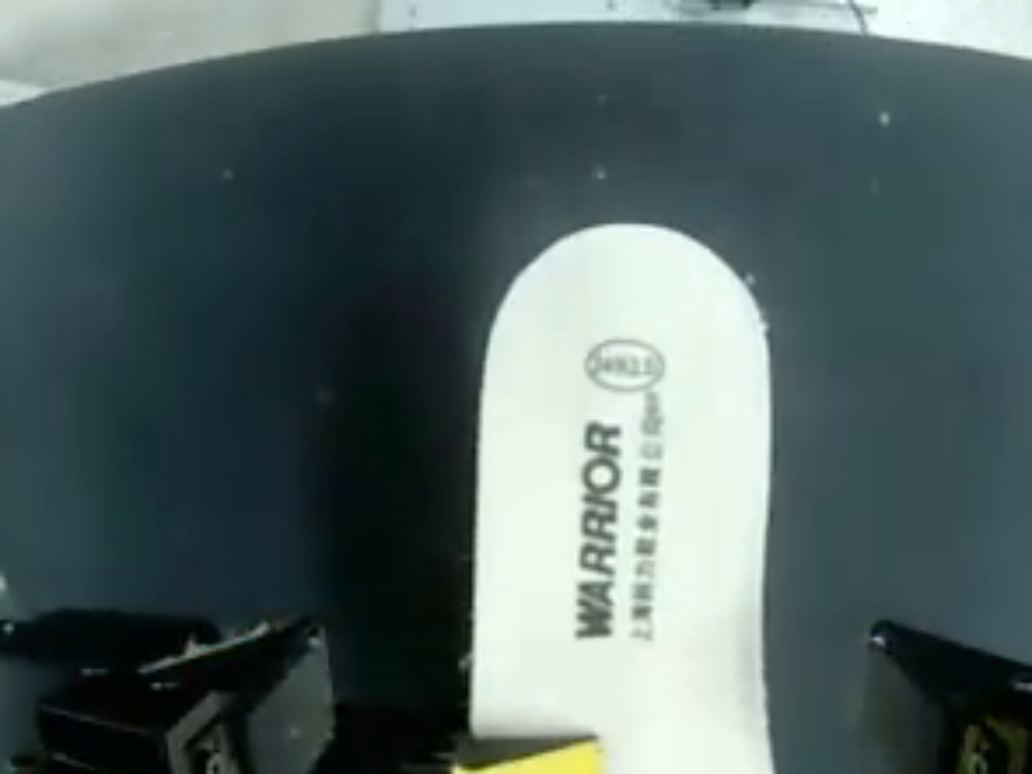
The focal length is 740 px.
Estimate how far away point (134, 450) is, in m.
0.341
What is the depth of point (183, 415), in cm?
33.4
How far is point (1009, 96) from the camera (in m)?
0.276
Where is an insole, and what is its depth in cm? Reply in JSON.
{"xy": [627, 362], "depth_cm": 16.6}
